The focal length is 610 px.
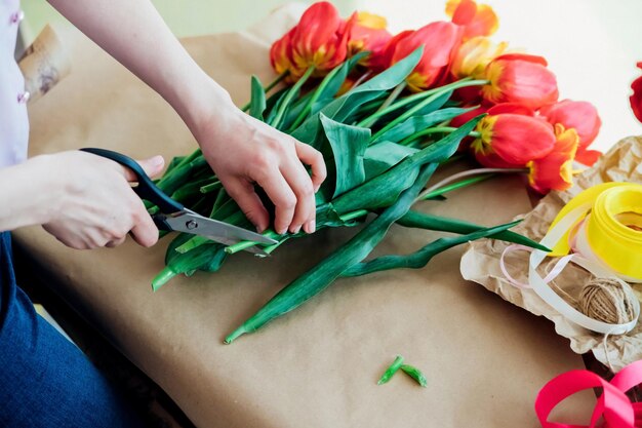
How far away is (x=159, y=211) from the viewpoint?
629 millimetres

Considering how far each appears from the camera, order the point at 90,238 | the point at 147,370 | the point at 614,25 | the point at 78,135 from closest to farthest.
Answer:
the point at 90,238
the point at 147,370
the point at 78,135
the point at 614,25

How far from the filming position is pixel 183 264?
0.65 meters

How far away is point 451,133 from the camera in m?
0.71

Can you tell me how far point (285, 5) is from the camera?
3.52 feet

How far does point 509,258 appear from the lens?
27.0 inches

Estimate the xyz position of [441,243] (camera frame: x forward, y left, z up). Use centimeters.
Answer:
(66, -13, -3)

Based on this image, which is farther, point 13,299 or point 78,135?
point 78,135

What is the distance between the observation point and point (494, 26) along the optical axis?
2.74 ft

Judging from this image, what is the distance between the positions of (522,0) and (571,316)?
114 centimetres

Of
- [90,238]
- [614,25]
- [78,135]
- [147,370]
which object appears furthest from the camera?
[614,25]

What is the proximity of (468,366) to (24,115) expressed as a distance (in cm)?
56

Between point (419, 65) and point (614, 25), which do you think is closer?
point (419, 65)

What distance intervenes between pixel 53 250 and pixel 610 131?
95 centimetres

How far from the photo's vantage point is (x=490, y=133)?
0.74 meters

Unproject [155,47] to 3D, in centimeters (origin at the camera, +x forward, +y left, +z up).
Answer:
(63, 17, 17)

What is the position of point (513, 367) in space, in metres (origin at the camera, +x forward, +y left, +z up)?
(0.60, -0.19, -0.15)

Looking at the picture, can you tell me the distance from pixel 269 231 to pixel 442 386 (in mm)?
235

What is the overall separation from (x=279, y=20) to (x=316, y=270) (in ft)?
1.86

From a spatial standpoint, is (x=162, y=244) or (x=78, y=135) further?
(x=78, y=135)

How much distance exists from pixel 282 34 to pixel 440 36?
13.4 inches

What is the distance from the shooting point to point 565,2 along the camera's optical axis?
151 centimetres

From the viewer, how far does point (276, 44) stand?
910 millimetres
